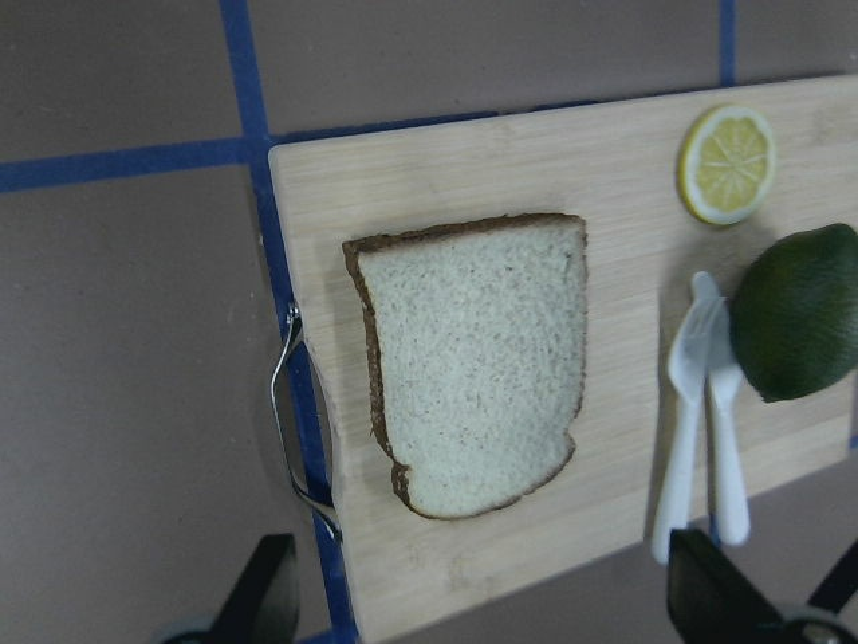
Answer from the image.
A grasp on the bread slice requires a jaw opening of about 9.9 cm.
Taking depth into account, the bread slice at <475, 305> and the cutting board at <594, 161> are 8.9 cm apart.
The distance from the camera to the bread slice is 26.5 cm.
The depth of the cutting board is 28.6 cm.
